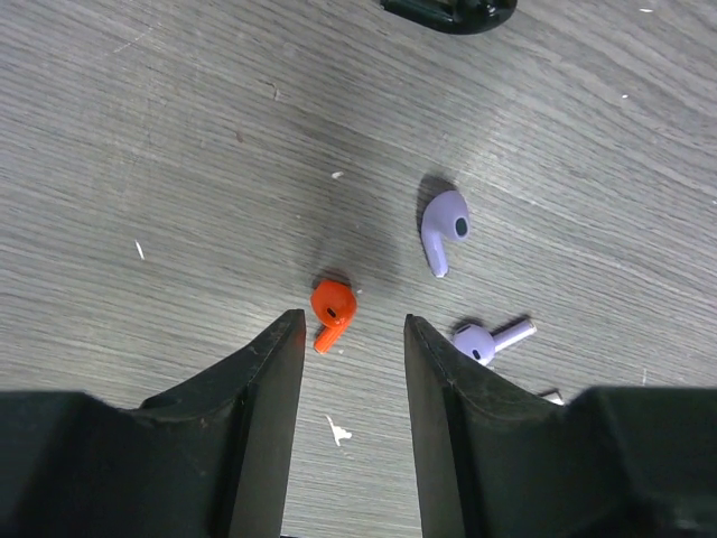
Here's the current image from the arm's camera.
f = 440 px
Between the surface at [474, 395] and the surface at [542, 302], the greater distance from the camera belongs to the surface at [542, 302].
Along the camera's viewing axis, the surface at [688, 368] is 0.199 meters out.
Between the desk at [168, 168] and the red earbud at [333, 312], the lens is nearest to the desk.
The camera's distance to the surface at [325, 408] comes out to 0.194 meters.
